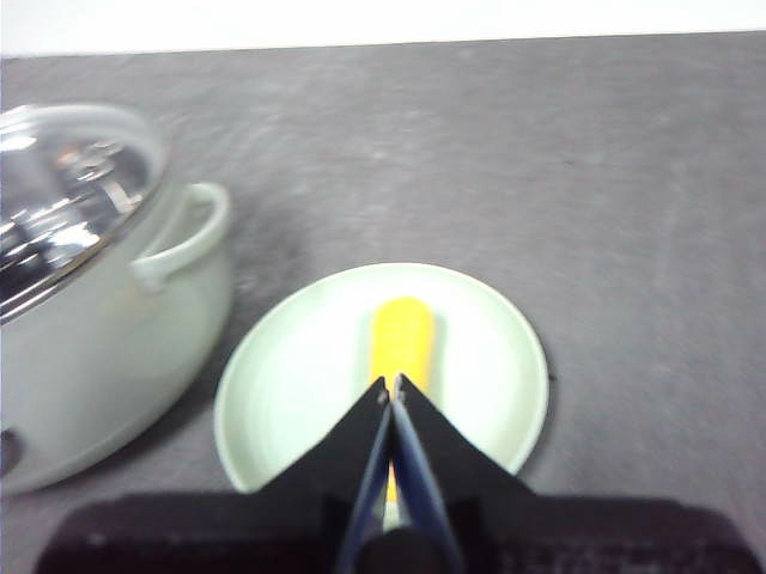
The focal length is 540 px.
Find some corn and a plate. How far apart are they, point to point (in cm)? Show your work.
Corn: pixel (402, 336), depth ≈ 33.5 cm
Plate: pixel (289, 382), depth ≈ 36.3 cm
Offset across the image ≈ 8.3 cm
Depth offset = 36.3 - 33.5 = 2.8 cm
Straight-line distance = √(offset across the image² + depth offset²) = √(8.3² + 2.8²) = 8.8 cm
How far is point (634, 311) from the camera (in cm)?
37.3
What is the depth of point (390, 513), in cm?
24.3
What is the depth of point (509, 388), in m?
0.34
